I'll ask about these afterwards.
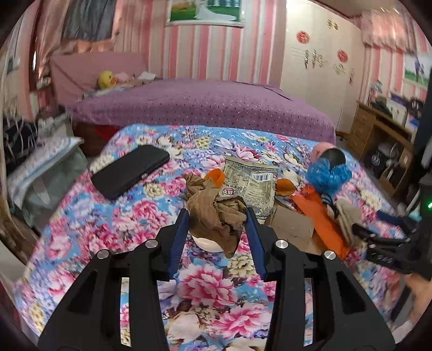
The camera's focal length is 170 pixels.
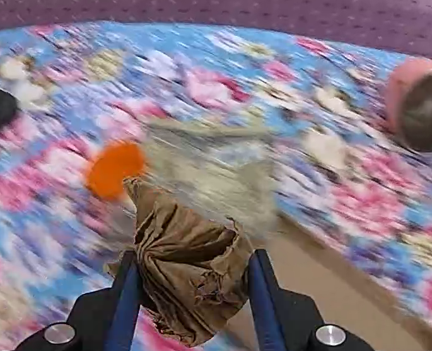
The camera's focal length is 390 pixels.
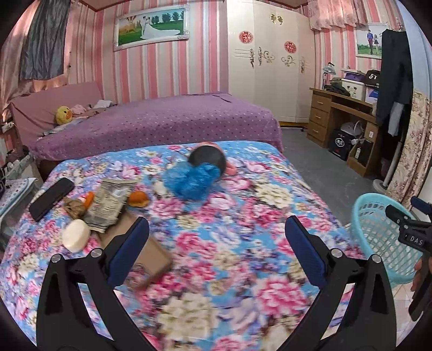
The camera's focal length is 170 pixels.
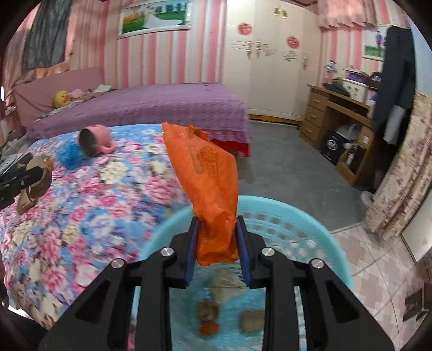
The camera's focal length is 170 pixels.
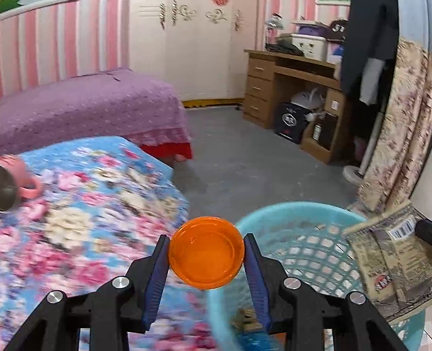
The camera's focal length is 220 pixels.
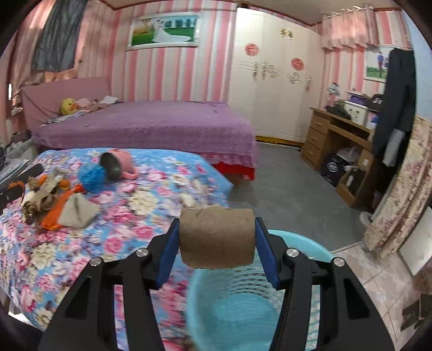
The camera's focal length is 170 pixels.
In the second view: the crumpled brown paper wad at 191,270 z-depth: 11.3 centimeters
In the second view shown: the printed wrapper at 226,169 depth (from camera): 24.2 centimeters
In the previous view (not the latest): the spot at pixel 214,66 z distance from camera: 244.5 centimeters
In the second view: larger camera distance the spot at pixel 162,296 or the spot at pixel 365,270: the spot at pixel 365,270
